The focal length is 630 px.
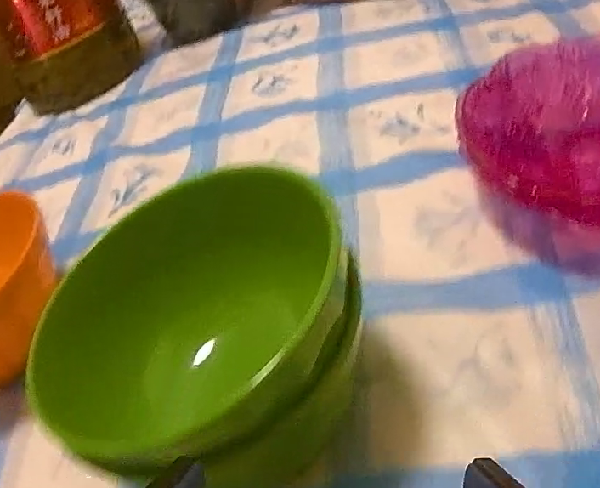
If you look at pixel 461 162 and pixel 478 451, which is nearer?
pixel 478 451

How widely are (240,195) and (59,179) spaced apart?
0.33 m

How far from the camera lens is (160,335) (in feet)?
1.04

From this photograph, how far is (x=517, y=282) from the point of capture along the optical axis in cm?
32.3

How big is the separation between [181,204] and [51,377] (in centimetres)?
10.4

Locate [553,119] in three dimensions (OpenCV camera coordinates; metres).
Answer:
(0.166, -0.086, 0.393)

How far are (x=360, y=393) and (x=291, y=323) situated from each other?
0.05 meters

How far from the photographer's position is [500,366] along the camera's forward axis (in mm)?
288

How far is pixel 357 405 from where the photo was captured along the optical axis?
0.29m

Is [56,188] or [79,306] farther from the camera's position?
[56,188]

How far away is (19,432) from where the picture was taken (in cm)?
34.9

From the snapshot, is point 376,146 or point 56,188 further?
point 56,188

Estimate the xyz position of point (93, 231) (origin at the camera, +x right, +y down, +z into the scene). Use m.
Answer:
(-0.161, -0.012, 0.480)

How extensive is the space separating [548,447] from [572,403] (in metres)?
0.03

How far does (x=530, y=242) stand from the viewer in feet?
1.12

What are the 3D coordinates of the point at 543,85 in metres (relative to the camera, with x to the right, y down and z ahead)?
(0.162, -0.110, 0.399)

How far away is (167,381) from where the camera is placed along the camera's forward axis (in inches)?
12.27

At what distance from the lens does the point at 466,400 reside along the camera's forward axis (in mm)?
279

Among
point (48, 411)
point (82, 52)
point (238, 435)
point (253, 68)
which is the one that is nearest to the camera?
point (238, 435)

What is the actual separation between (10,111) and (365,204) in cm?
212.6

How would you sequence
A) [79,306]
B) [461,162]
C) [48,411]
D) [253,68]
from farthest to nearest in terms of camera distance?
[253,68] > [461,162] > [79,306] > [48,411]

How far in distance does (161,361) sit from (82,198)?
25.8 centimetres

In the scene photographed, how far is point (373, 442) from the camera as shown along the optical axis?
0.28 metres
